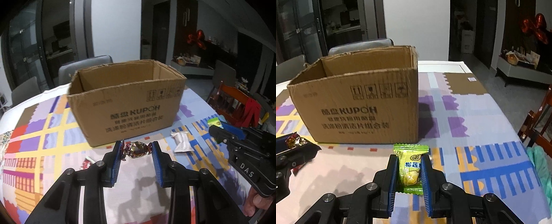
- the green durian candy packet at pixel (410, 169) depth: 10.4 cm
- the open cardboard box at pixel (359, 103) depth: 21.0 cm
- the spot at (292, 159) depth: 9.4 cm
- the spot at (484, 89) depth: 43.9 cm
- the spot at (375, 50) depth: 29.7 cm
- the spot at (347, 134) depth: 25.5 cm
